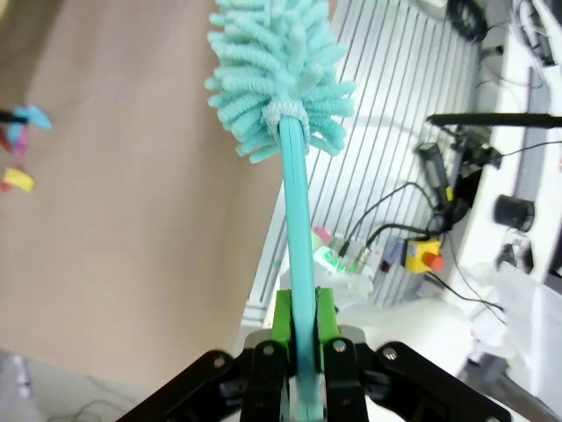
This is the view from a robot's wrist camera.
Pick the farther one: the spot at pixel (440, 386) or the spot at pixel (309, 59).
The spot at pixel (309, 59)
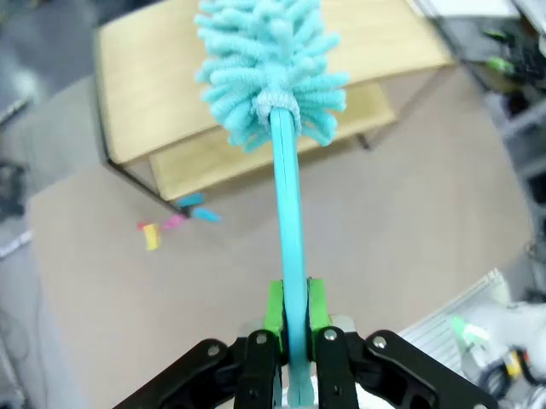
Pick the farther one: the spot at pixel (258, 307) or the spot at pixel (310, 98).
The spot at pixel (258, 307)
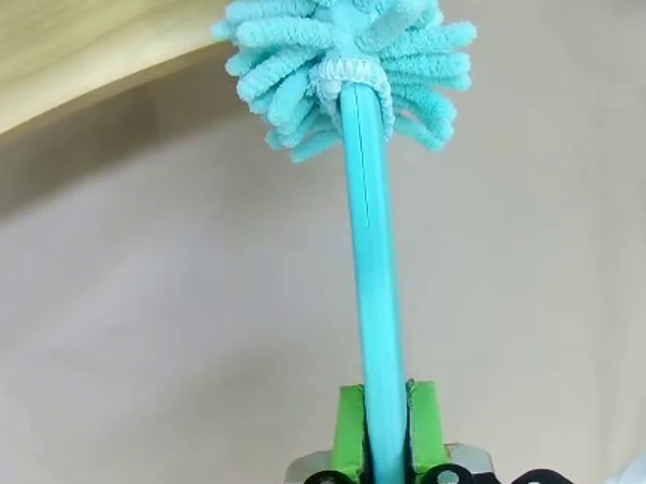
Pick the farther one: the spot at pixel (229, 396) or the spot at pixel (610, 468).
The spot at pixel (610, 468)
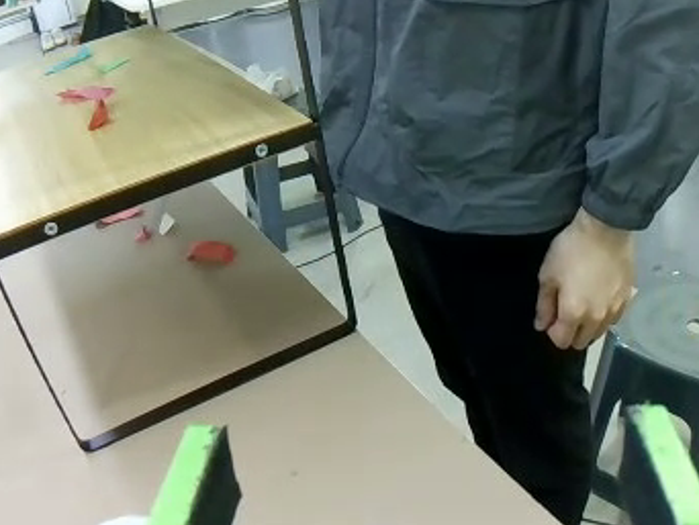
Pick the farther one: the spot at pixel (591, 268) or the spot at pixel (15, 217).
The spot at pixel (591, 268)
